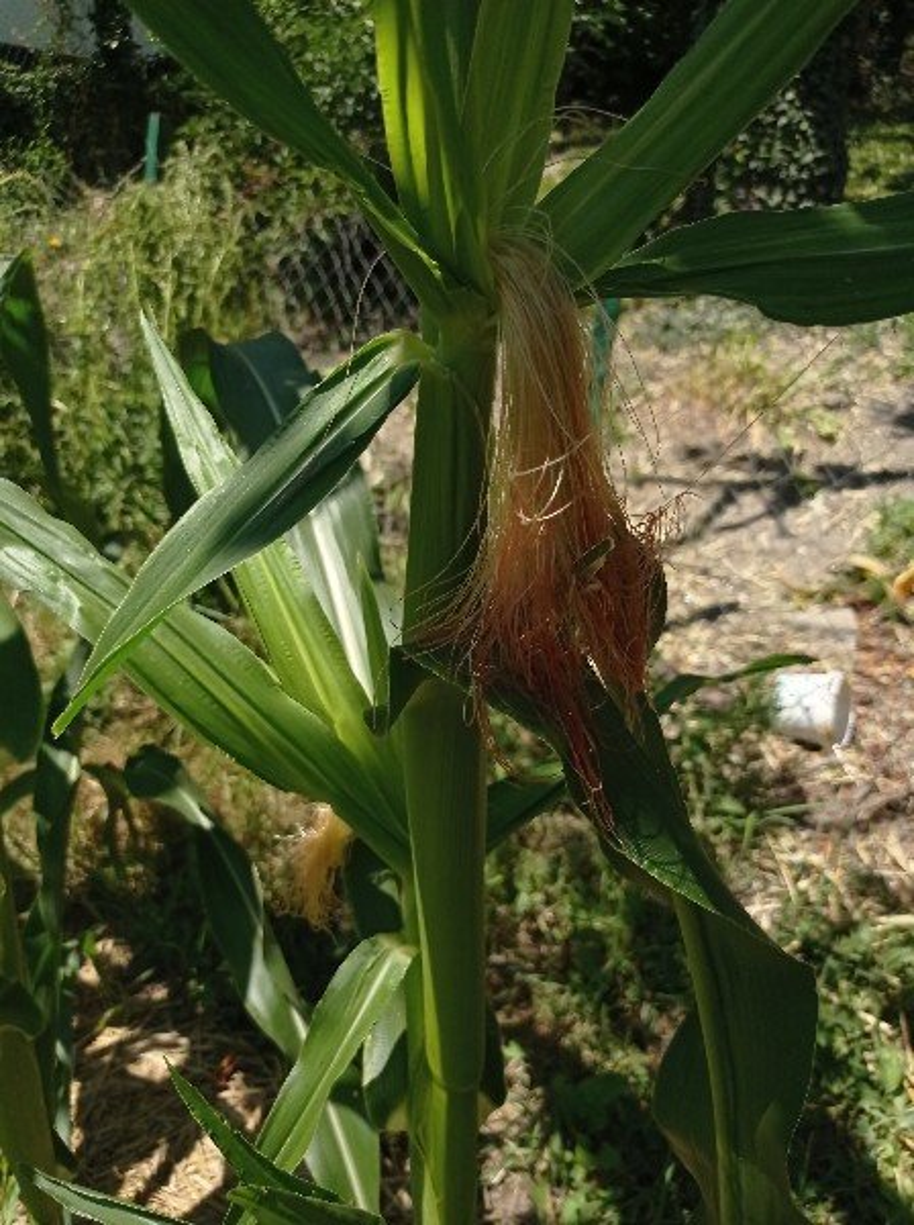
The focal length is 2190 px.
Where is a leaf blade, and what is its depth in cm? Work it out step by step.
Position in the image: (260, 497)
Edges: (56, 725), (415, 341)
Size in the image = √((415 − 56)² + (725 − 341)²) = 526 px
True size ≈ 16.8 cm
Distance = focal length × true size / size in the image = 2190 × 16.8 / 526 = 69.9 cm
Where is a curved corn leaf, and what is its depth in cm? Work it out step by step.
Position in the image: (727, 970)
Edges: (592, 680), (792, 1223)
Size in the image = √((792 − 592)² + (1223 − 680)²) = 579 px
True size ≈ 20.2 cm
Distance = focal length × true size / size in the image = 2190 × 20.2 / 579 = 76.4 cm
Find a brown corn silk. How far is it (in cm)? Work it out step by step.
Position in the image: (553, 529)
Edges: (529, 239), (602, 823)
Size in the image = √((602 − 529)² + (823 − 239)²) = 589 px
True size ≈ 19.6 cm
Distance = focal length × true size / size in the image = 2190 × 19.6 / 589 = 72.9 cm
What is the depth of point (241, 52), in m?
0.677
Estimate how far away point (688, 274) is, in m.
0.717
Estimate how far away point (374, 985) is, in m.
0.978
